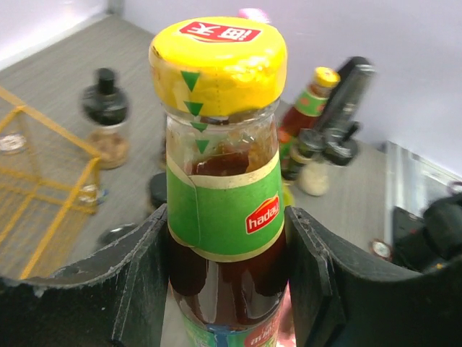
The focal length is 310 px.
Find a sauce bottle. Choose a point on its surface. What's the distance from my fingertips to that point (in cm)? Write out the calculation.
Where the fingertips would meet: at (233, 213), depth ≈ 14.9 cm
Sauce bottle: at (300, 117), depth ≈ 48.7 cm
Ahead = object depth − fingertip depth = 48.7 − 14.9 = 33.8 cm
Right of the fingertips ≈ 9.7 cm
Down from the fingertips ≈ -10.7 cm
Distance = √(ahead² + right² + down²) = √(33.8² + 9.7² + (-10.7)²) = 36.8 cm
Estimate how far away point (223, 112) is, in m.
0.07
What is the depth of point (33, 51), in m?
0.56
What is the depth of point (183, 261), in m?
0.10
